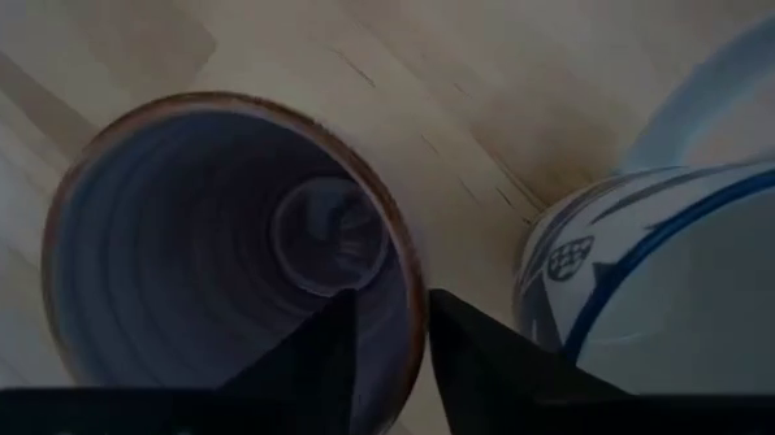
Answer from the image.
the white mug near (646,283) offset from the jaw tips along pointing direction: 5.0 centimeters
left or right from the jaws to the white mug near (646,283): right
